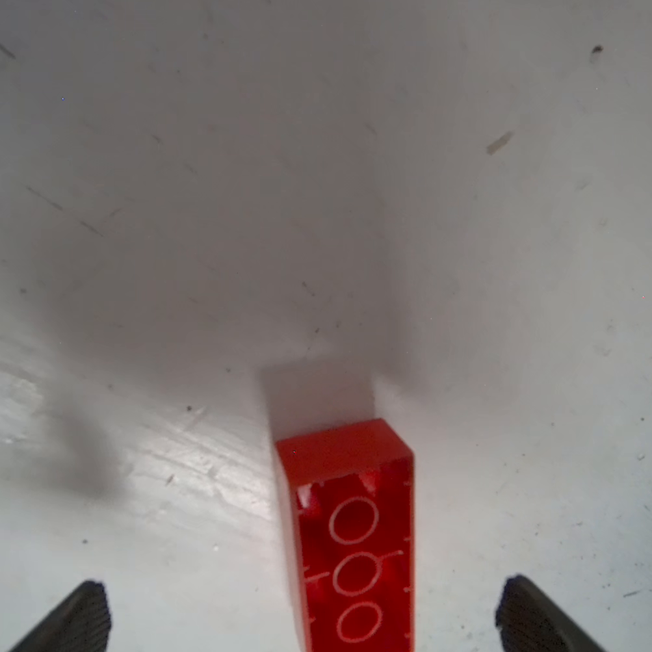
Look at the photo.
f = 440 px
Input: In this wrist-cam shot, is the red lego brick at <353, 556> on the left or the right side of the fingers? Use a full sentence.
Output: With respect to the fingers, the red lego brick at <353, 556> is located on the right.
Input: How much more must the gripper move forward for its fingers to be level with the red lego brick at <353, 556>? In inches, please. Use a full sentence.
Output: Depth-wise, along the approach, the red lego brick at <353, 556> lies in front of the fingers by 0.7 in.
